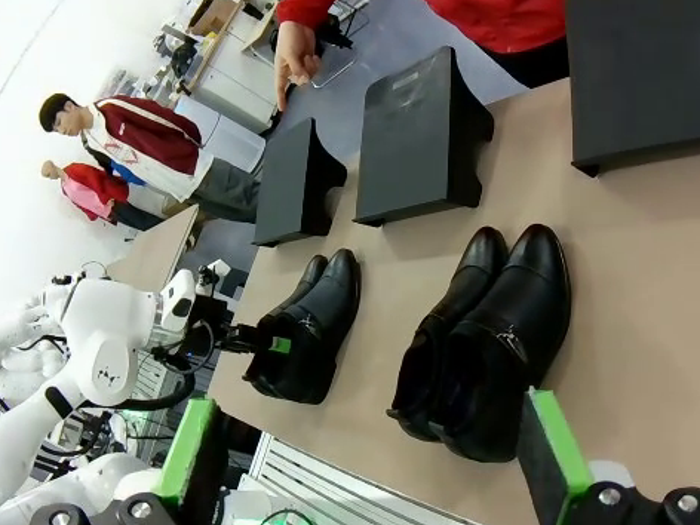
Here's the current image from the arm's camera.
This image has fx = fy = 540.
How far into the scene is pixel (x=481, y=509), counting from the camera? Around 0.522m.
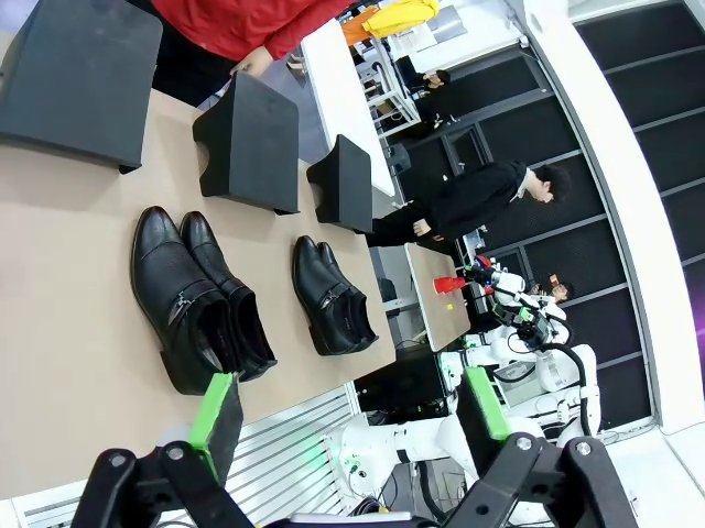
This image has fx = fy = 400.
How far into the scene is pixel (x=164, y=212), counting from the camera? Around 0.527m.
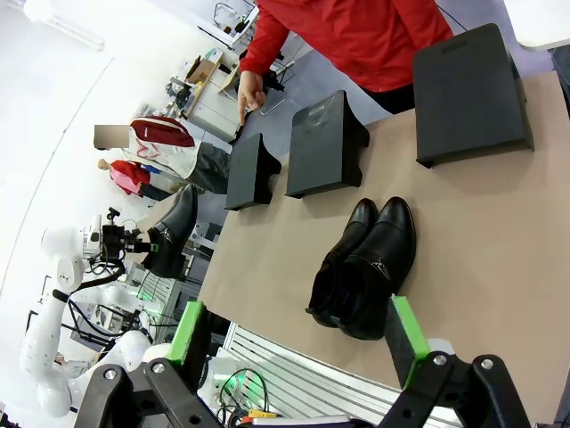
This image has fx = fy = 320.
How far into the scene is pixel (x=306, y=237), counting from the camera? Around 0.823m.
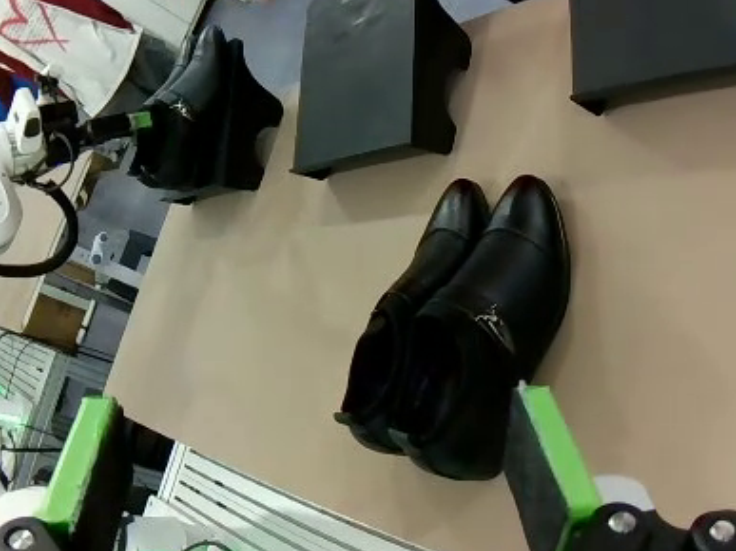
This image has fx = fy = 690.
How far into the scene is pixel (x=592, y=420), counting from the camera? Around 0.510m.
